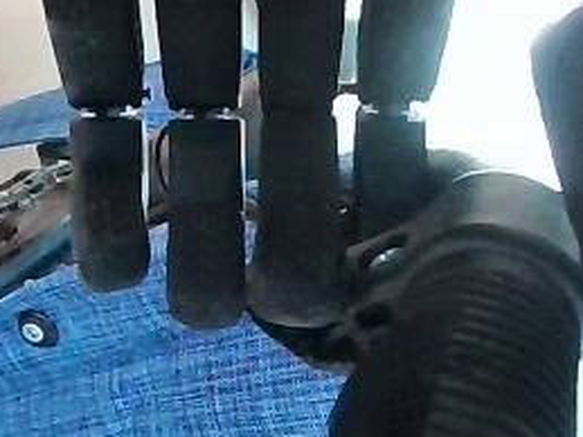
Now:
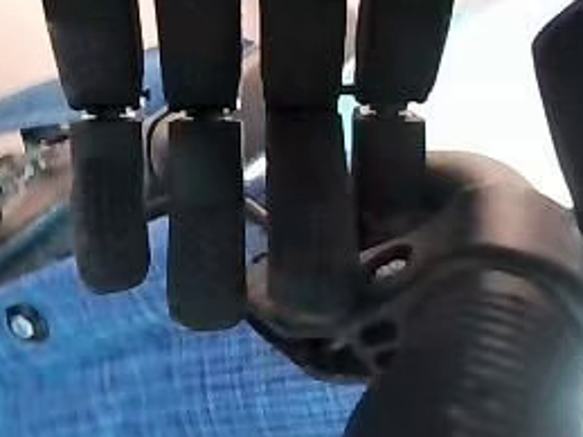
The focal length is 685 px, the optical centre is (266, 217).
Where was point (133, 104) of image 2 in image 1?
on the gripper
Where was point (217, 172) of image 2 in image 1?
moved
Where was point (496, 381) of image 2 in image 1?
on the gripper
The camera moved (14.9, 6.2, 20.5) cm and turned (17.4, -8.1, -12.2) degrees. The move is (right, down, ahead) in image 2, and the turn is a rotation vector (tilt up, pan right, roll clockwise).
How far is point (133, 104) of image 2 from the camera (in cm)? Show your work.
Same point in image 1: it moves with the camera, so can't triangulate
Depth by eye ≈ 15.1 cm
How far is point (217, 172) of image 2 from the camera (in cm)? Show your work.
Same point in image 1: it moved, so can't triangulate
Depth by eye ≈ 13.2 cm
